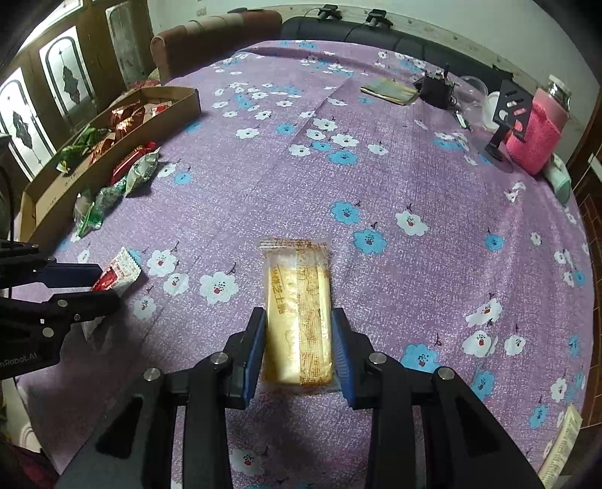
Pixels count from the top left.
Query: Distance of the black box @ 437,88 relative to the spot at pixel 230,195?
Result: Approximately 38.7 cm
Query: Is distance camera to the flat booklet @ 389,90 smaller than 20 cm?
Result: No
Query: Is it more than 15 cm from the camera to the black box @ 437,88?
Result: Yes
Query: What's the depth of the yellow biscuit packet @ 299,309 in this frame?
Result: Approximately 11.9 cm
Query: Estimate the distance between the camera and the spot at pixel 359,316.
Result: Approximately 12.8 cm
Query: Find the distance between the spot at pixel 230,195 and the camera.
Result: Approximately 17.6 cm
